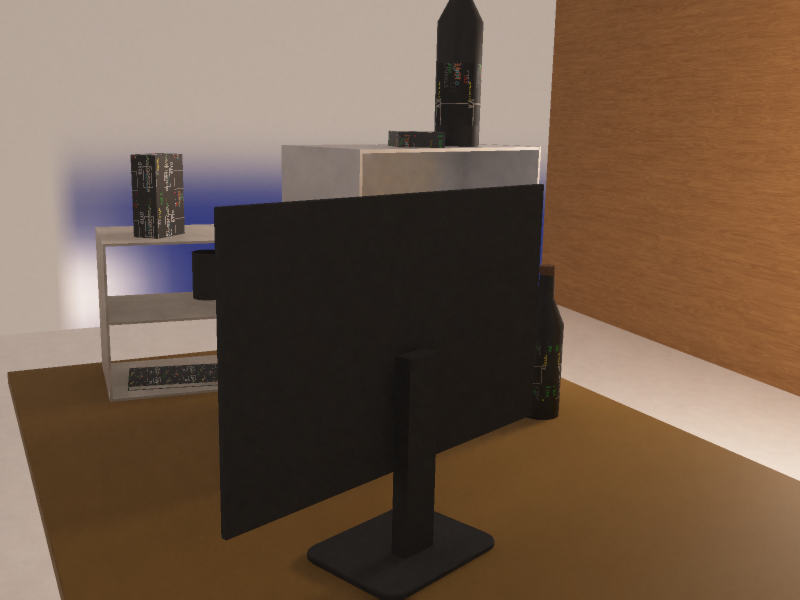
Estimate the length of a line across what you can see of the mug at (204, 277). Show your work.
Physical size ≈ 11.0 cm
Opposite edges: (204, 250), (204, 299)
Size in the image = 299 - 250 = 49 px
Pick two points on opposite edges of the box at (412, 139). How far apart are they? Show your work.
Physical size ≈ 10.3 cm
Opposite edges: (388, 139), (444, 139)
Size in the image = 444 - 388 = 56 px
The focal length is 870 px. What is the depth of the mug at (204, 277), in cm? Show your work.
Depth = focal length · physical size / size in the image = 870 · 11.0 / 49 = 195.3 cm
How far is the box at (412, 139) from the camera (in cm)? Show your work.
Depth = focal length · physical size / size in the image = 870 · 10.3 / 56 = 160.0 cm
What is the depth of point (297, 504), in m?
1.004
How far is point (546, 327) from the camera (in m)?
1.657
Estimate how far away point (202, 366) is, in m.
1.955
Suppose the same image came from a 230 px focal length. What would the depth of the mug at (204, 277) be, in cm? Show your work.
Depth = focal length · physical size / size in the image = 230 · 11.0 / 49 = 51.6 cm
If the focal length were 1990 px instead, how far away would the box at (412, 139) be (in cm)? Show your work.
Depth = focal length · physical size / size in the image = 1990 · 10.3 / 56 = 366.0 cm
